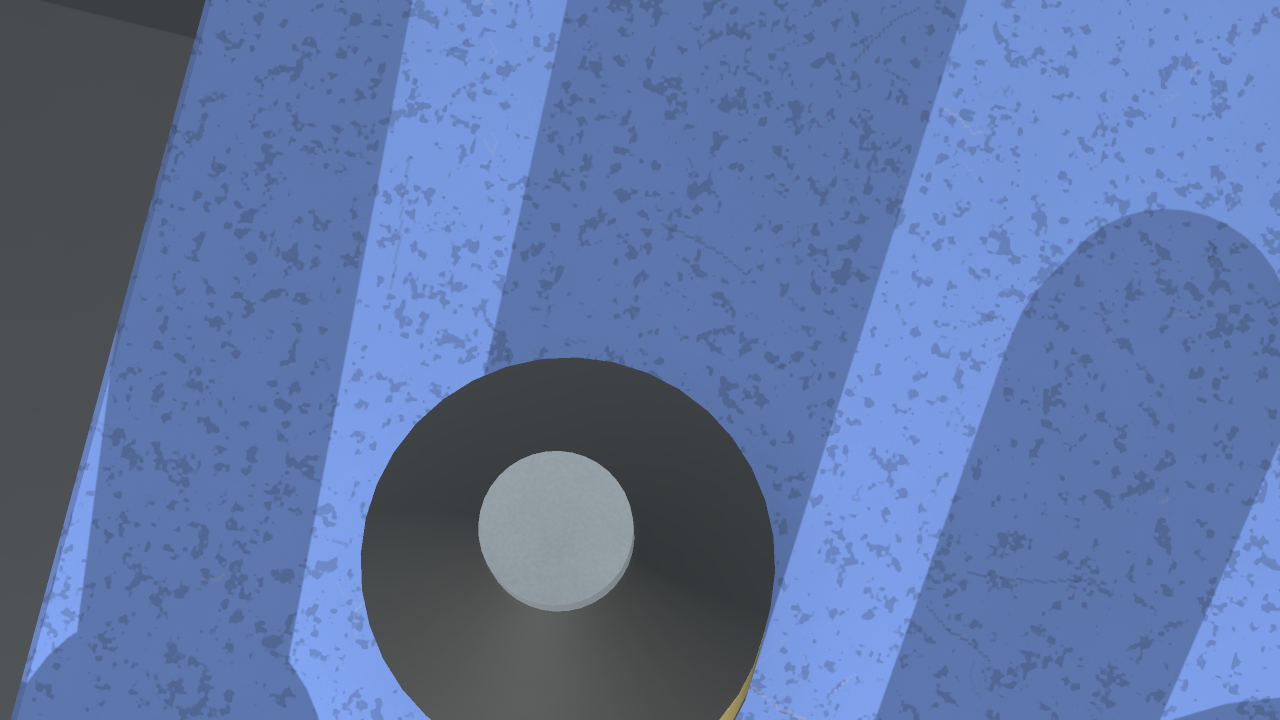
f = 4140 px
[INFO] the bottle near (569, 552) camera depth: 800 mm
[INFO] deeper of the surface at (744, 403) and the surface at (725, 714): The surface at (744, 403)
[INFO] distance from camera to the surface at (543, 558): 800 mm
[INFO] viewer distance to the surface at (138, 625): 1111 mm
[INFO] depth at the surface at (590, 653): 835 mm
[INFO] real distance the bottle near (569, 552) to the surface at (744, 403): 321 mm
[INFO] measured depth of the surface at (873, 693): 1106 mm
[INFO] camera depth of the surface at (263, 702): 1107 mm
